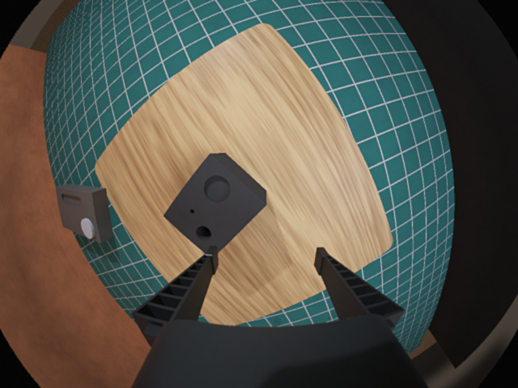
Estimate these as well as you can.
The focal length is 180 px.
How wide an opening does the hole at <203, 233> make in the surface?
17 mm.
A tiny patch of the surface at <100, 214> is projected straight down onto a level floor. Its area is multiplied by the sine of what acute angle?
0°.
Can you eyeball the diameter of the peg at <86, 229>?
38 mm.
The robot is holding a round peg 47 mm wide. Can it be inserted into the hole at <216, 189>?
Nope.
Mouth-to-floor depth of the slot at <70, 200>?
6 mm.
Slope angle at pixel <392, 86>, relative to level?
0°.
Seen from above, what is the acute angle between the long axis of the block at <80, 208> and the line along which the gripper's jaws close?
3°.
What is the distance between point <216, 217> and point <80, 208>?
288 mm.
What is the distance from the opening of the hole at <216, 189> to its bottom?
4 mm.
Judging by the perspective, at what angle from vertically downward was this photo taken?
13°.
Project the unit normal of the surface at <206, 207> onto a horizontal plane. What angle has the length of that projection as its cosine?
90°.
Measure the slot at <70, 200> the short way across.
20 mm.
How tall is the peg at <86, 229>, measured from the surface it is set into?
6 mm.
